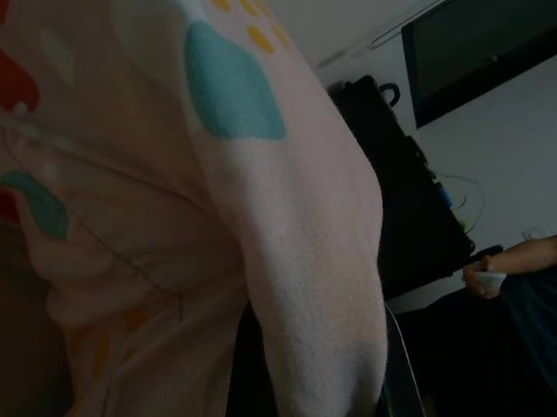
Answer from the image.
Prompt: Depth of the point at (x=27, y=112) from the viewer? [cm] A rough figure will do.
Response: 12 cm

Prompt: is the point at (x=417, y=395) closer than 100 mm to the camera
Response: Yes

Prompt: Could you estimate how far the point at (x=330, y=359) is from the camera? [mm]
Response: 59 mm

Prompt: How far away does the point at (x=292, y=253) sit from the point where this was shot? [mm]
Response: 60 mm

